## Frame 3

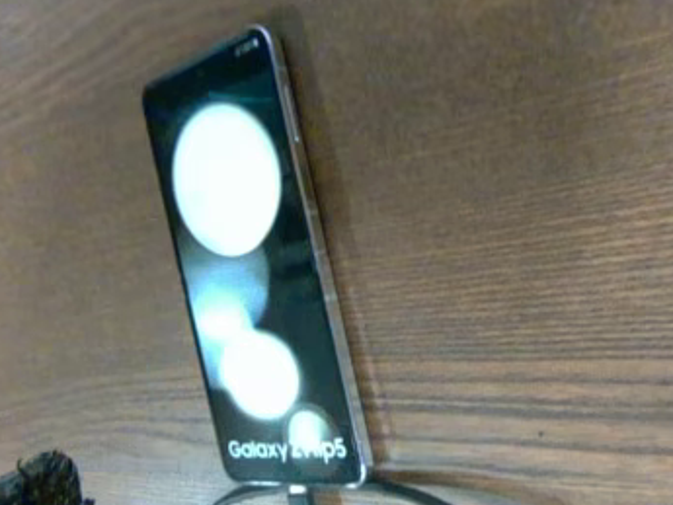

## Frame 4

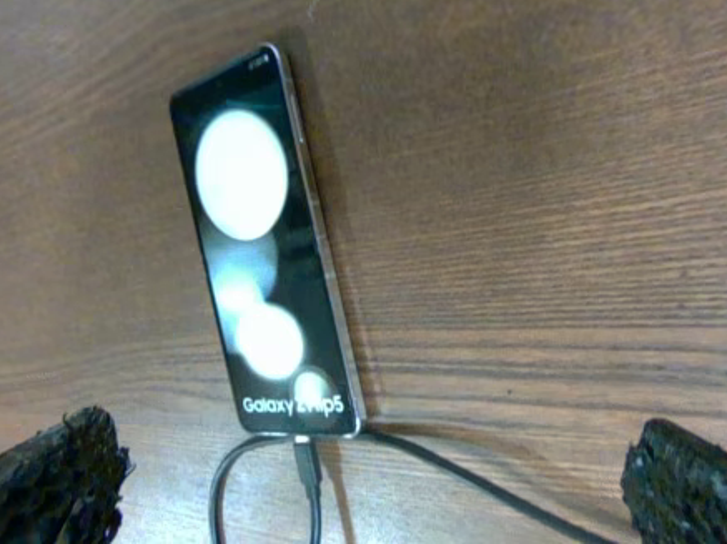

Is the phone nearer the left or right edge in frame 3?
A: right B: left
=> B: left
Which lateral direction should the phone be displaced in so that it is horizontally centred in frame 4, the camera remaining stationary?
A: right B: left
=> A: right
